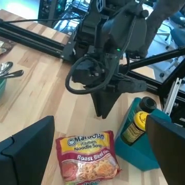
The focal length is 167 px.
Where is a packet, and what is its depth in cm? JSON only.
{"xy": [87, 153], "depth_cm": 36.3}
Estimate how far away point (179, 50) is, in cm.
53.8
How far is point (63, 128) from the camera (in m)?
0.439
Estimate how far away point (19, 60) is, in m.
0.552
